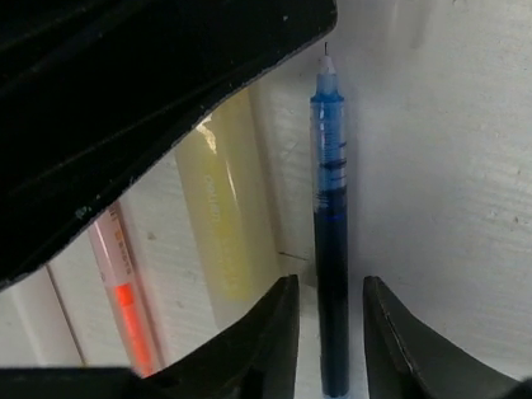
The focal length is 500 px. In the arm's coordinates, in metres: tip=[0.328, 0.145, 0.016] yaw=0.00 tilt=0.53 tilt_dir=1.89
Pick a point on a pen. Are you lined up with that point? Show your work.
Pen: at (332, 258)
Spot straight below the gripper: (329, 262)
Gap right in the picture: about 0.002 m
Gap up in the picture: about 0.003 m
Picture right, in the arm's axes = (cos(yaw), sin(yaw)) = (cos(0.00), sin(0.00)) = (1.000, 0.000)
Picture up, in the arm's axes = (-sin(yaw), cos(yaw)) = (0.000, 1.000)
Move = gap right * picture right + gap up * picture up = 0.002 * (1.000, 0.000) + 0.003 * (0.000, 1.000) = (0.002, 0.003) m
Goal = tip + move = (0.328, 0.145) + (0.002, 0.003) = (0.330, 0.148) m
Distance to move = sqrt(0.002^2 + 0.003^2) = 0.004 m
Lined up (within 0.02 m)? 0.004 < 0.02, so yes
